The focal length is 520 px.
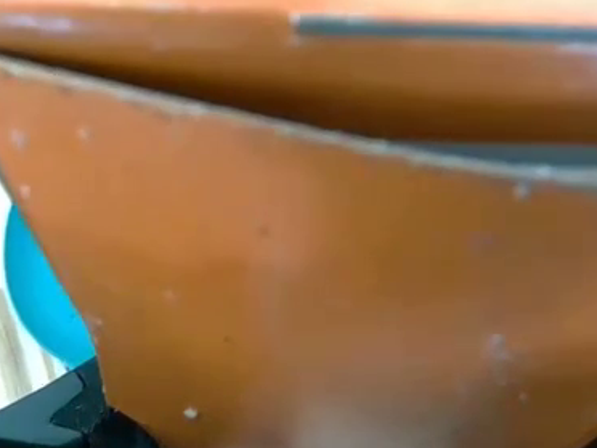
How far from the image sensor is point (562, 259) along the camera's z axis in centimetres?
5.4

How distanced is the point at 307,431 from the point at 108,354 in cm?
3.1

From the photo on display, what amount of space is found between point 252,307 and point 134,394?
23 mm

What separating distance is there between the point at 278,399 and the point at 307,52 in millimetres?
47

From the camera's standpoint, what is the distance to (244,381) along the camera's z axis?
0.071 meters

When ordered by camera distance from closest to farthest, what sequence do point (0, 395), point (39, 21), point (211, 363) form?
1. point (39, 21)
2. point (211, 363)
3. point (0, 395)

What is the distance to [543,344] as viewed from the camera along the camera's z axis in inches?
2.38

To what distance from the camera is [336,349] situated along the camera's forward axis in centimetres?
6.5

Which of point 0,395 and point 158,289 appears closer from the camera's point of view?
point 158,289

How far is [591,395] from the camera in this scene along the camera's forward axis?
2.58 inches

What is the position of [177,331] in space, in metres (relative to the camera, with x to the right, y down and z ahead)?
(-0.016, 0.014, 0.066)

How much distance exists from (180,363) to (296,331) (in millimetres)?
18

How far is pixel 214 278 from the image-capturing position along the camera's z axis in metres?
0.060

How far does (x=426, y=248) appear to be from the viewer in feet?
0.178

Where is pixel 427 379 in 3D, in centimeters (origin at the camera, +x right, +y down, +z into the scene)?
(1.7, 2.0, 6.6)

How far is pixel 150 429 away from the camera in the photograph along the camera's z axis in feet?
0.253

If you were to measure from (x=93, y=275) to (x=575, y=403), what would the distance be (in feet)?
0.207

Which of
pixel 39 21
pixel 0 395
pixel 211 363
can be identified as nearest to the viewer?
pixel 39 21

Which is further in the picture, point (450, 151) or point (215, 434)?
point (215, 434)

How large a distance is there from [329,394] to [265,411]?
11 mm

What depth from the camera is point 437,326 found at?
0.061m

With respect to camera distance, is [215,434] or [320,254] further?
[215,434]

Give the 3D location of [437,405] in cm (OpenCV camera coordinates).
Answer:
(1.9, 2.4, 6.9)
